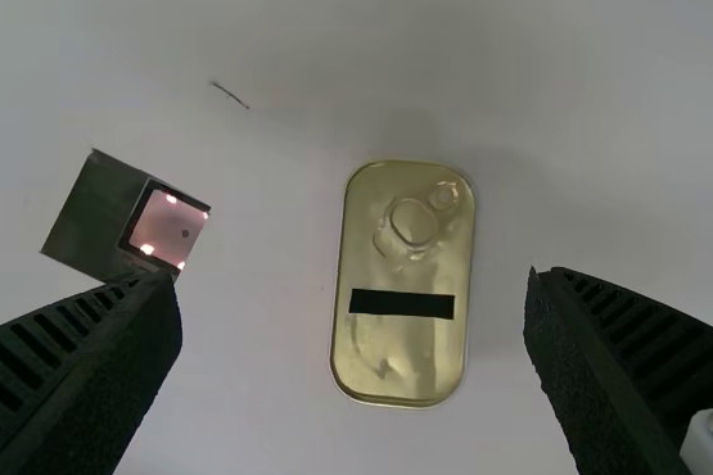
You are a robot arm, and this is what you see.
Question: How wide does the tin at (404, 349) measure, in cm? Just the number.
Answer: 6.8

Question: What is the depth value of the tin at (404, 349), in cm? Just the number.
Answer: 25.8

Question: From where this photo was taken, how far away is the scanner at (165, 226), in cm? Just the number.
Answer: 26.6

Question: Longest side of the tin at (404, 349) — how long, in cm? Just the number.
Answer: 12.7

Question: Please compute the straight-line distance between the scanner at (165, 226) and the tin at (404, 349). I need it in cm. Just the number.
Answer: 14.1

